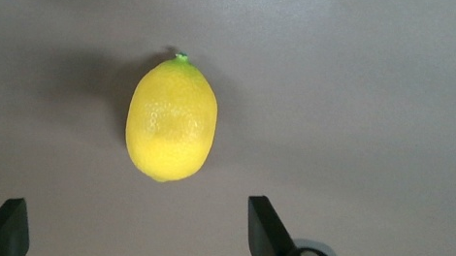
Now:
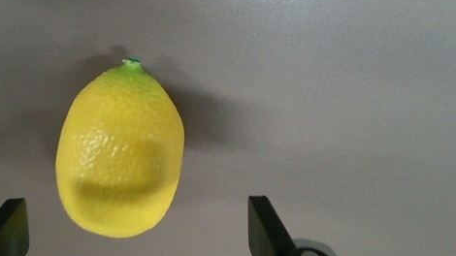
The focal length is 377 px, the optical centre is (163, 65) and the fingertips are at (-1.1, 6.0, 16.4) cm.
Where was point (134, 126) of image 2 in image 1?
[188, 98]
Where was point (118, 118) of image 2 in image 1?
[178, 93]
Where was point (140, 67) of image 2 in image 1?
[187, 60]
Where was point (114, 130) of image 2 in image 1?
[175, 100]
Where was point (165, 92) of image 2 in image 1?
[205, 78]
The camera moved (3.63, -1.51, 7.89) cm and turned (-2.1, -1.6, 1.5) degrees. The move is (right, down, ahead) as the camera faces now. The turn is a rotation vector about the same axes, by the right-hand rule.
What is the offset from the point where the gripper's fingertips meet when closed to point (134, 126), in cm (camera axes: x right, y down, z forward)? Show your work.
Match in image 1: (188, 98)
Lens distortion: small
Without the rotation = (188, 98) rotated by (2.1, 1.6, -1.5) degrees = (199, 83)
Parallax in x = 199 − 134 = 65 px
Pixels from centre = 199 − 163 = 36 px
Depth = (focal length × move right − pixels from centre × move ahead) ÷ parallax = (377 × 3.63 − 36 × 7.89) ÷ 65 = (1368.51 − 284.04) ÷ 65 = 1084.47 ÷ 65 = 16.7 cm
Right of the camera = (x − centre x) × depth ÷ focal length = (134 − 163) × 16.7 ÷ 377 = -1.3 cm
Down from the camera = (y − centre y) × depth ÷ focal length = (126 − 65) × 16.7 ÷ 377 = 2.7 cm
Offset = (right, down, depth) − fingertips = (-1.3, 2.7, 16.7) − (-1.1, 6.0, 16.4) = (-0.2, -3.3, 0.3) cm
Is that point where the fingertips would close? no
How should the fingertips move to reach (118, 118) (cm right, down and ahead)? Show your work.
Match in image 1: (178, 93)
Lens distortion: small
Without the rotation = (178, 93) rotated by (2.1, 1.6, -1.5) degrees = (189, 79)
Parallax in x = 189 − 118 = 71 px
Pixels from centre = 189 − 163 = 26 px
Depth = (focal length × move right − pixels from centre × move ahead) ÷ parallax = (377 × 3.63 − 26 × 7.89) ÷ 71 = (1368.51 − 205.14) ÷ 71 = 1163.37 ÷ 71 = 16.4 cm
Right of the camera = (x − centre x) × depth ÷ focal length = (118 − 163) × 16.4 ÷ 377 = -2.0 cm
Down from the camera = (y − centre y) × depth ÷ focal length = (118 − 65) × 16.4 ÷ 377 = 2.3 cm
Offset = (right, down, depth) − fingertips = (-2.0, 2.3, 16.4) − (-1.1, 6.0, 16.4) = (-0.9, -3.7, 0.0) cm
Is that point where the fingertips would close? no
